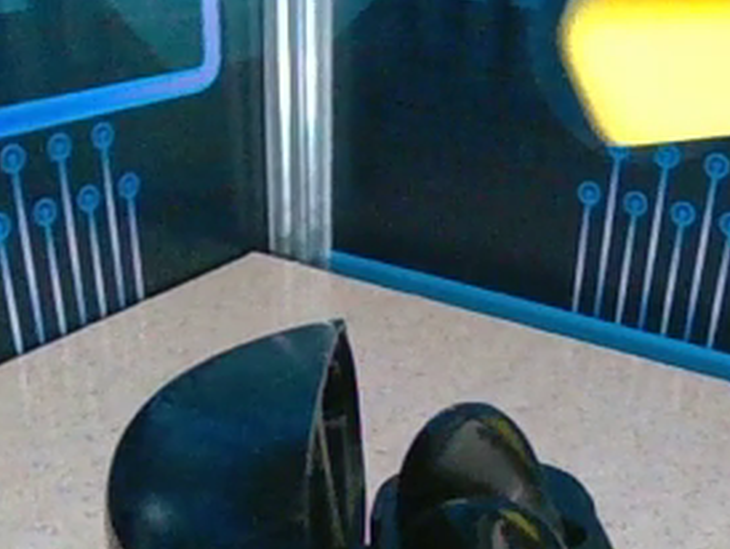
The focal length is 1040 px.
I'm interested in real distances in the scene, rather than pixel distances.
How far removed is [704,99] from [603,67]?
1.3cm

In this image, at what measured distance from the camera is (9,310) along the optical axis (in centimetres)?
69.9

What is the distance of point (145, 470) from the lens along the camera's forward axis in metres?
0.070

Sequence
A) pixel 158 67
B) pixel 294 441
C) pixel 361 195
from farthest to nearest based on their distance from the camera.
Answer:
1. pixel 361 195
2. pixel 158 67
3. pixel 294 441

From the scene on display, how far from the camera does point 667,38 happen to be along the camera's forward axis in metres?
0.115

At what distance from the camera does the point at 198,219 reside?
0.833 meters

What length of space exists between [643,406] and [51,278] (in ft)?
1.311

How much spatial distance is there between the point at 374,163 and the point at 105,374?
30.2 centimetres

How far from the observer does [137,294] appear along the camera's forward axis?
79.3 centimetres

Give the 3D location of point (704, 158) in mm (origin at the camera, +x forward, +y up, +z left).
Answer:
(714, 81, -237)

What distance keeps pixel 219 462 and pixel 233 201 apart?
802 millimetres

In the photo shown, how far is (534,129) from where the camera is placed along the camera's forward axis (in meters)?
0.784

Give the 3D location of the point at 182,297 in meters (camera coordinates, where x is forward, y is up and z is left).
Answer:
(0.804, -0.019, 0.134)

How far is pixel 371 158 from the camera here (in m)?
0.876

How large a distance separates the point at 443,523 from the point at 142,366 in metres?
0.646

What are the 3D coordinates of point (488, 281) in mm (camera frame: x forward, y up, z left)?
(845, -6, -102)

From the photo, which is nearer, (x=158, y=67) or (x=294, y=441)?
(x=294, y=441)

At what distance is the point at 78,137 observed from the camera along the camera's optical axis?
2.370 ft

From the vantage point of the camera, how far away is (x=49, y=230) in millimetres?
715

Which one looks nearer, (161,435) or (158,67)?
(161,435)

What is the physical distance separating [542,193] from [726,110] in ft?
2.248

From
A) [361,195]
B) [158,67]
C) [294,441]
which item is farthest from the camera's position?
[361,195]
